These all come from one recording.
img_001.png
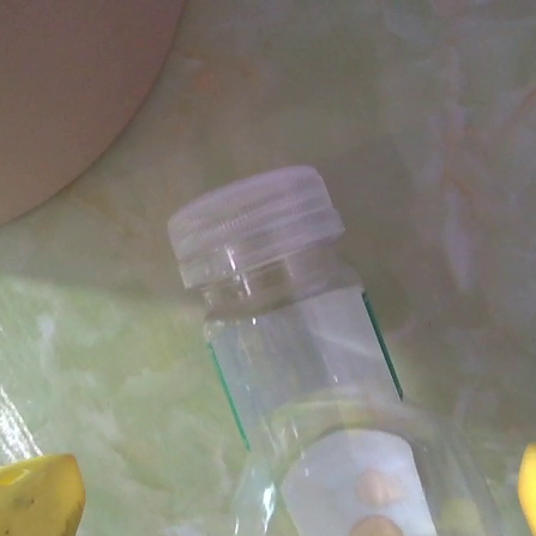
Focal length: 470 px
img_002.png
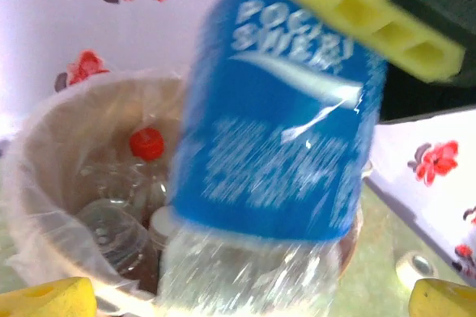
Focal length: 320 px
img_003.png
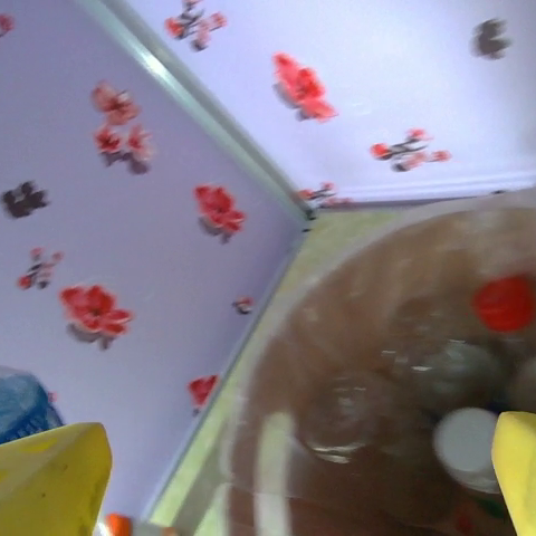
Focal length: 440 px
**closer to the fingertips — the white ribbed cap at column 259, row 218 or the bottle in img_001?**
the bottle

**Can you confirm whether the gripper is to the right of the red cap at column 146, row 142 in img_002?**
yep

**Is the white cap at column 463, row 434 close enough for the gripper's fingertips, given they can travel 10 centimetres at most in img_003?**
nope

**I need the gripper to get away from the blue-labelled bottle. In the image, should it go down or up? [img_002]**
down

